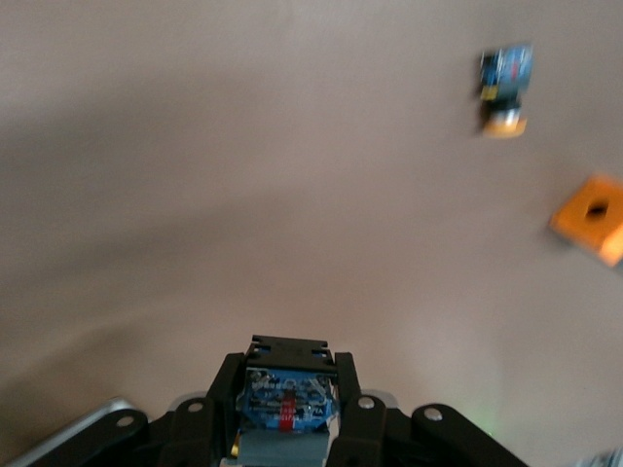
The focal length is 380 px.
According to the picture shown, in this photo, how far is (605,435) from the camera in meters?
0.74

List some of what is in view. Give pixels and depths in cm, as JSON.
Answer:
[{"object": "yellow-capped button", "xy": [505, 88], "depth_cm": 34.9}, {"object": "orange cube", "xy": [594, 217], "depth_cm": 42.5}]

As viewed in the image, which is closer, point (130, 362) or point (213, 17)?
point (213, 17)

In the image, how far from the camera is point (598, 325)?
0.58m

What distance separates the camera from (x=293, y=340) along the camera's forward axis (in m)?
0.16

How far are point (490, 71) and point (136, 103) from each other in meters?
0.33

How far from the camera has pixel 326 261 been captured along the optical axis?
1.428 feet

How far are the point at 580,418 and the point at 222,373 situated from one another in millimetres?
820

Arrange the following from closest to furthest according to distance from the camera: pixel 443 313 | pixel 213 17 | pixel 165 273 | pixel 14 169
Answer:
pixel 213 17
pixel 14 169
pixel 165 273
pixel 443 313

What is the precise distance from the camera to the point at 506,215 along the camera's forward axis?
0.45m

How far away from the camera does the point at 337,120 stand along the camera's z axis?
1.192 ft

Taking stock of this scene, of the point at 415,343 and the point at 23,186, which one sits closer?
the point at 23,186

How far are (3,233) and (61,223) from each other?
5.3cm

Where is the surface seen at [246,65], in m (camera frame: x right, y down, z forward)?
(-0.059, -0.148, 0.328)

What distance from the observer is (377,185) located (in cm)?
40.3

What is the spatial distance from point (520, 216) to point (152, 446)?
46.8 cm

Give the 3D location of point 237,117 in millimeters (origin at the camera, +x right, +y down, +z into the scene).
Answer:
(-71, -108, 346)

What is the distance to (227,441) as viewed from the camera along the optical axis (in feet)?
0.41
